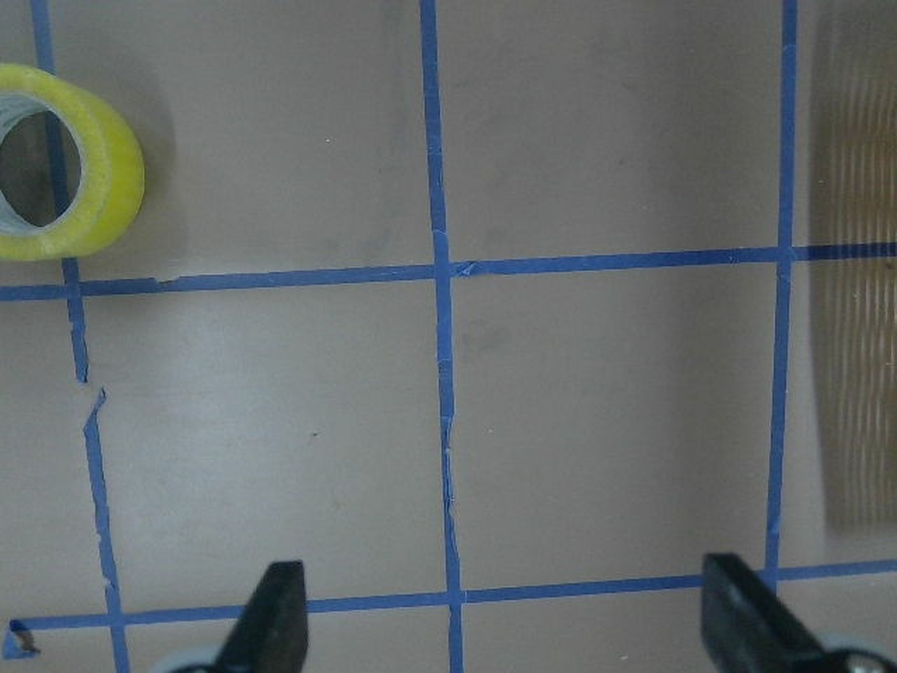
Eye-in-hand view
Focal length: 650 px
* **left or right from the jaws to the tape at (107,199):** left
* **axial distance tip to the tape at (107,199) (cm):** 23
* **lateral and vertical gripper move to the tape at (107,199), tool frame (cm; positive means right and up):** -21, 11
